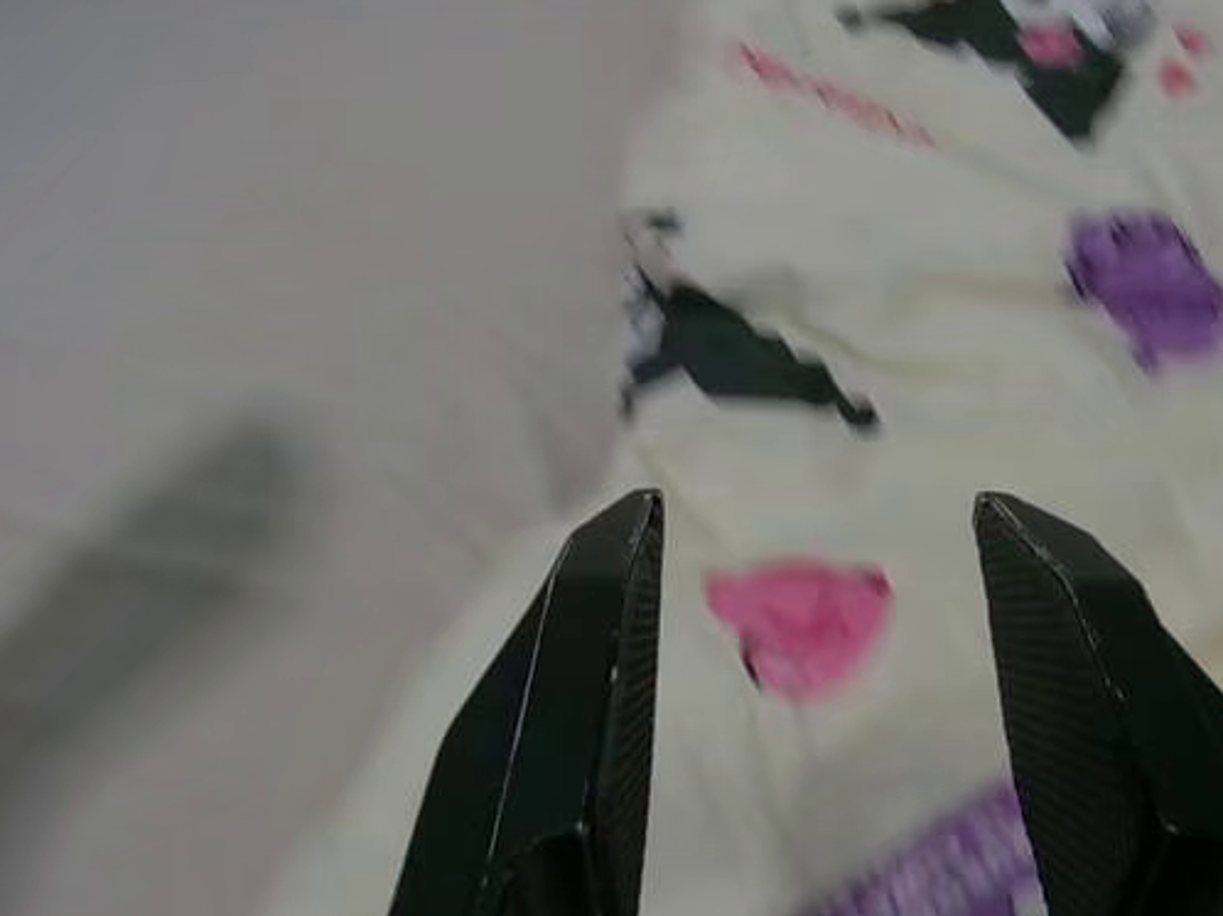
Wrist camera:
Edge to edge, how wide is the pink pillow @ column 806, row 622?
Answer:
5.4 cm
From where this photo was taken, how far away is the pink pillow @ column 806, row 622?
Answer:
36.8 cm
